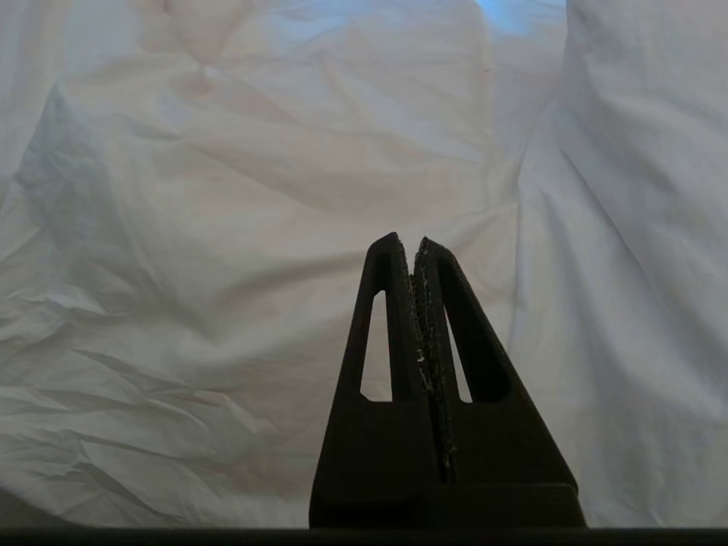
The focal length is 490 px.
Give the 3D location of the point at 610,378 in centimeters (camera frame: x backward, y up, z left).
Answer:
(-25.5, -5.6, -13.1)

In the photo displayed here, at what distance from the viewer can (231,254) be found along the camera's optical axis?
31.9 centimetres

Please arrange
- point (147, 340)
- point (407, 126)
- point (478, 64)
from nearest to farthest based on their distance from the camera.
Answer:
point (147, 340) → point (407, 126) → point (478, 64)

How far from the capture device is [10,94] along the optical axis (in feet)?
1.233

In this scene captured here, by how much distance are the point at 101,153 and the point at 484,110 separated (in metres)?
0.293

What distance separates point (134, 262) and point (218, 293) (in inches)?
2.20

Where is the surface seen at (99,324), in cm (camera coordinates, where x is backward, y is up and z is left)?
(-34.9, -3.7, 18.6)

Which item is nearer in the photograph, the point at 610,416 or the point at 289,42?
the point at 610,416

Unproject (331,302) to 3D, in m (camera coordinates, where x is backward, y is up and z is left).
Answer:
(-0.295, -0.018, 0.019)

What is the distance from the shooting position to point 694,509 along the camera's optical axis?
226 mm

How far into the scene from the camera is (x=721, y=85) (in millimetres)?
264

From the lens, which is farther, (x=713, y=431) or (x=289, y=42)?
(x=289, y=42)

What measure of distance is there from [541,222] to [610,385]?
0.112 metres

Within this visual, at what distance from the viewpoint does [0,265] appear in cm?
35.9

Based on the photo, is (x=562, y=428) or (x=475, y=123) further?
(x=475, y=123)

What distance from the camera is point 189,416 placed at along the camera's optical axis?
1.128 ft

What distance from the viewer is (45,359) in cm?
36.4

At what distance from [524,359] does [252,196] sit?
20.2 cm

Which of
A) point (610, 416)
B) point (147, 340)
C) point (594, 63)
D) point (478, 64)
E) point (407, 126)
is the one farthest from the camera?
point (478, 64)

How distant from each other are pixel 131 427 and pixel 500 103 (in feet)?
1.286

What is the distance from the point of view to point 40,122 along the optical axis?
0.334 meters

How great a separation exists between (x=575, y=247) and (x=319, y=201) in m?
0.162

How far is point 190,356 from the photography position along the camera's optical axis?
0.346 m
